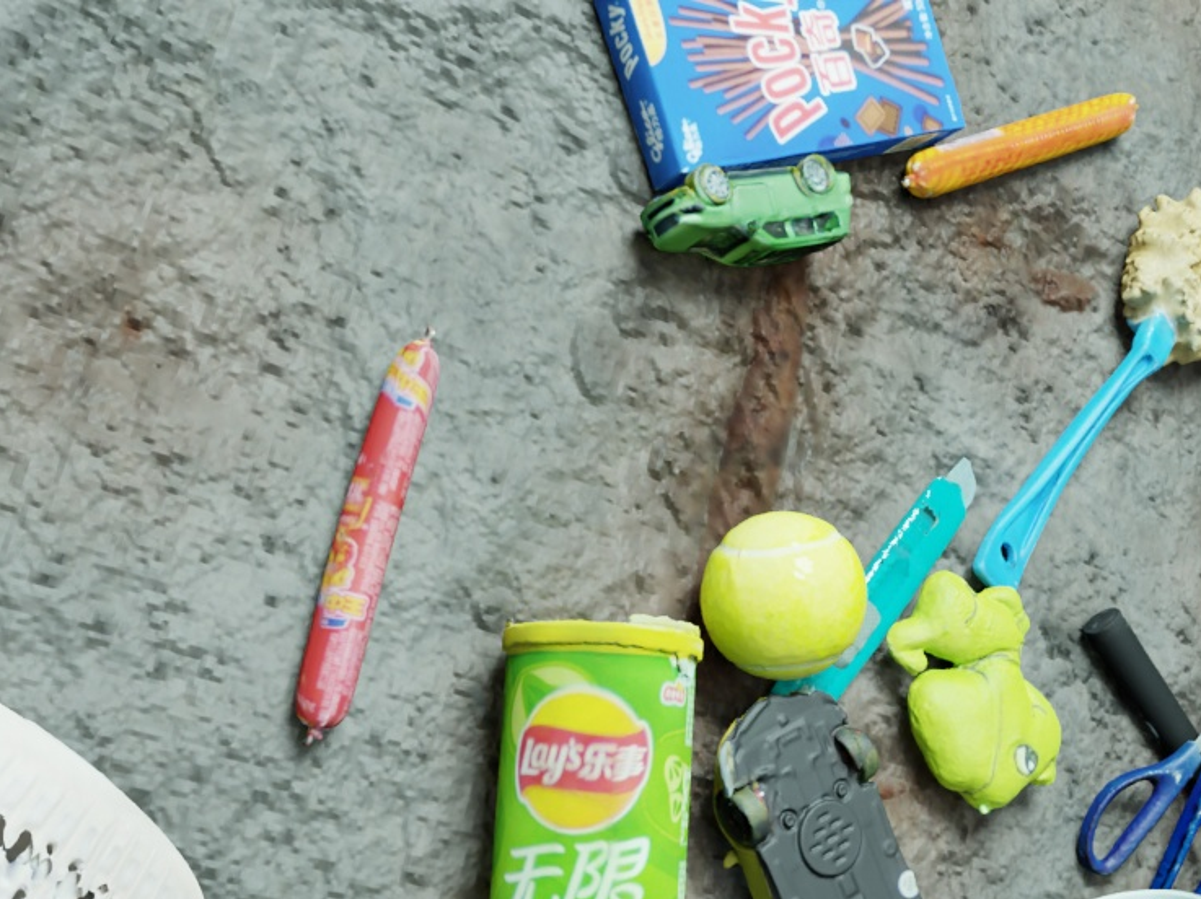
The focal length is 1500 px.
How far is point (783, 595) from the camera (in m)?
0.55
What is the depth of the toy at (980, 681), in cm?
64.5
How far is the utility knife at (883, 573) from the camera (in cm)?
63.6
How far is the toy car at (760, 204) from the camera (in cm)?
60.5
